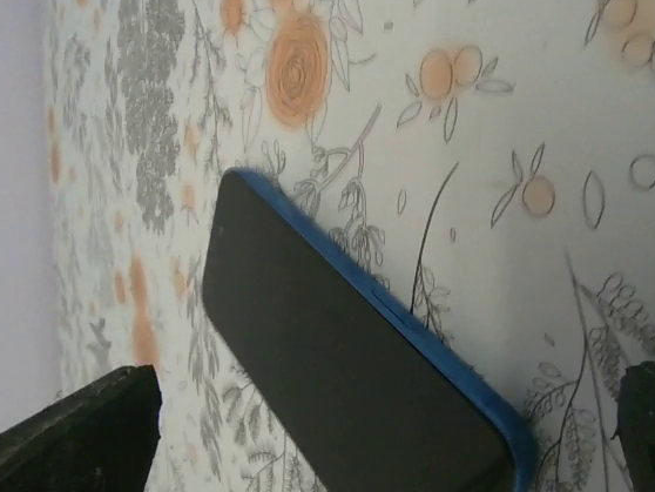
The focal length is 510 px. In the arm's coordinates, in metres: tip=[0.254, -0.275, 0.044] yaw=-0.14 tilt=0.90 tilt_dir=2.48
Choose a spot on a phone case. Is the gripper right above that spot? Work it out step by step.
Phone case: at (491, 404)
Where the gripper would land: (505, 349)
Gap right in the picture ≈ -0.001 m
Gap up in the picture ≈ -0.012 m
Picture right, in the arm's axes = (cos(yaw), sin(yaw)) = (cos(-0.14), sin(-0.14)) = (0.990, -0.140)
Picture up, in the arm's axes = (-sin(yaw), cos(yaw)) = (0.140, 0.990)
Move = gap right * picture right + gap up * picture up = -0.001 * (0.990, -0.140) + (-0.012) * (0.140, 0.990) = (-0.003, -0.012) m
New position = tip + move = (0.254, -0.275) + (-0.003, -0.012) = (0.251, -0.287) m
Length of the move = sqrt((-0.003)^2 + (-0.012)^2) = 0.012 m
Lined up (within 0.02 m)? 0.012 < 0.02, so yes
